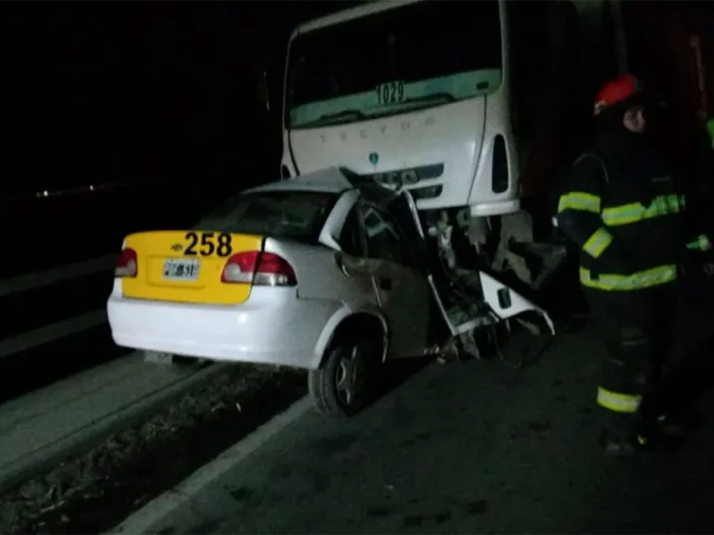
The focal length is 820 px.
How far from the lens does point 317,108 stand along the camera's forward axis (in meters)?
7.52

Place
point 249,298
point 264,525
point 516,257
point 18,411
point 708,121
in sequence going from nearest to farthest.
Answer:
point 264,525, point 249,298, point 18,411, point 516,257, point 708,121

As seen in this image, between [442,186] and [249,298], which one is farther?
[442,186]

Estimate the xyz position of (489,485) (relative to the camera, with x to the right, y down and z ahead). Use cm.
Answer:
(65, 107, 402)

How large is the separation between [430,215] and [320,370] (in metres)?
2.34

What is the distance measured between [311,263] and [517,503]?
1.82 metres

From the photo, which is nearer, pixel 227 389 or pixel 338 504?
pixel 338 504

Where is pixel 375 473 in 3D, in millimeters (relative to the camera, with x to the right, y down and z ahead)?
(99, 1085, 4302)

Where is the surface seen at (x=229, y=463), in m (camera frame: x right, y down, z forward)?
(-0.72, 1.11, 4.60)

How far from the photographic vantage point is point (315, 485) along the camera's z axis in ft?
13.8

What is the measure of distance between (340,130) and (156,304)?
2.85m

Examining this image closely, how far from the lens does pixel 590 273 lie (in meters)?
4.08

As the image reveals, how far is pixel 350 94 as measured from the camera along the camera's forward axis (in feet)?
23.9

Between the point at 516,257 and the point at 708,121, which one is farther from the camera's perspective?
the point at 708,121

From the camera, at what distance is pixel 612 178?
3.95m

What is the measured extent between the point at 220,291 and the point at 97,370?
2167 millimetres

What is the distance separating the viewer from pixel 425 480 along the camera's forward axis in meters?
4.16

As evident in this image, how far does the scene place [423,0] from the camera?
696 cm

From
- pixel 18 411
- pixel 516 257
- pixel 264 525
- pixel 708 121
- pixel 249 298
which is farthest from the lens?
pixel 708 121

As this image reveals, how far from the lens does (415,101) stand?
6909mm

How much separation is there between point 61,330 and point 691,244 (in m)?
4.51

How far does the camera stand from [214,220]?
217 inches

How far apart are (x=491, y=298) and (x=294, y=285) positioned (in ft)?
6.00
